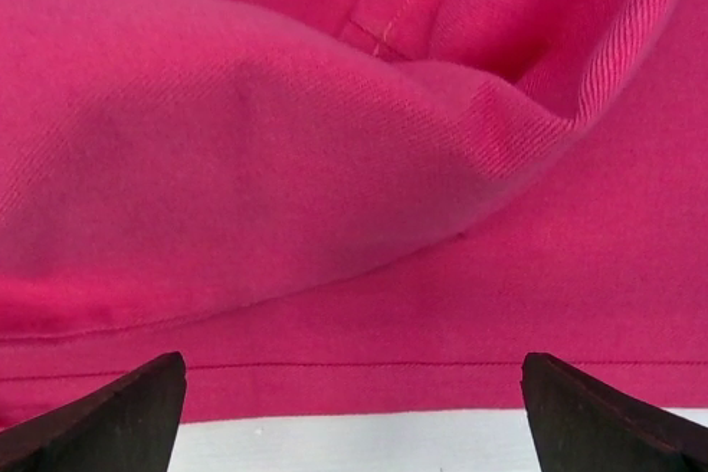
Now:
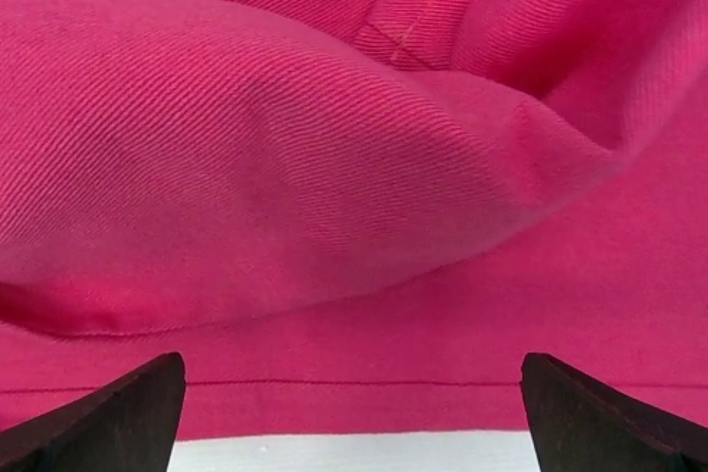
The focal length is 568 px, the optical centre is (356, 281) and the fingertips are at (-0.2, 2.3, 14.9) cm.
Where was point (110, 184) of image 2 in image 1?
[106, 167]
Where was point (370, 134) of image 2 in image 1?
[348, 111]
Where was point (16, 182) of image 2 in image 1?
[18, 164]
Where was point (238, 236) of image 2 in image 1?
[227, 221]
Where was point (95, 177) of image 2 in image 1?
[93, 160]
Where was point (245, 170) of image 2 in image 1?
[234, 151]
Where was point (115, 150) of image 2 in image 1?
[112, 132]
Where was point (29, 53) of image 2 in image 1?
[33, 43]
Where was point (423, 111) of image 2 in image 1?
[397, 88]
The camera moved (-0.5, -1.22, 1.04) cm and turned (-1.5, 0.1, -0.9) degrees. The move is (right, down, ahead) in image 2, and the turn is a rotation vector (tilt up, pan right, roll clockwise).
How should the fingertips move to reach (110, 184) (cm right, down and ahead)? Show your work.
Match in image 1: (106, 167)
Lens distortion: small
With the camera's turn undone = (106, 167) rotated by (1.5, -0.1, 0.9) degrees = (105, 147)
Parallax in y = 147 - 184 = -37 px
Pixels from centre = 147 - 281 = -134 px
Depth = (focal length * move down - pixels from centre * move ahead) / parallax = (568 * (-1.22) - (-134) * 1.04) / (-37) = (-692.96 - (-139.36)) / (-37) = -553.6 / (-37) = 15.0 cm
Right of the camera = (x - centre x) * depth / focal length = (110 - 356) * 15.0 / 568 = -6.5 cm
Down from the camera = (y - centre y) * depth / focal length = (184 - 281) * 15.0 / 568 = -2.6 cm
Offset = (right, down, depth) - fingertips = (-6.5, -2.6, 15.0) - (-0.2, 2.3, 14.9) = (-6.3, -4.9, 0.1) cm
Is that point where the fingertips would close? no
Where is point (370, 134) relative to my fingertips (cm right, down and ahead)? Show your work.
Match in image 1: (348, 111)
Lens distortion: small
With the camera's turn undone = (348, 111) rotated by (1.5, -0.1, 0.9) degrees = (350, 95)
Parallax in y = 95 - 134 = -39 px
Pixels from centre = 95 - 281 = -186 px
Depth = (focal length * move down - pixels from centre * move ahead) / parallax = (568 * (-1.22) - (-186) * 1.04) / (-39) = (-692.96 - (-193.44)) / (-39) = -499.52 / (-39) = 12.8 cm
Right of the camera = (x - centre x) * depth / focal length = (370 - 356) * 12.8 / 568 = 0.3 cm
Down from the camera = (y - centre y) * depth / focal length = (134 - 281) * 12.8 / 568 = -3.3 cm
Offset = (right, down, depth) - fingertips = (0.3, -3.3, 12.8) - (-0.2, 2.3, 14.9) = (0.5, -5.6, -2.1) cm
Is that point where the fingertips would close? no
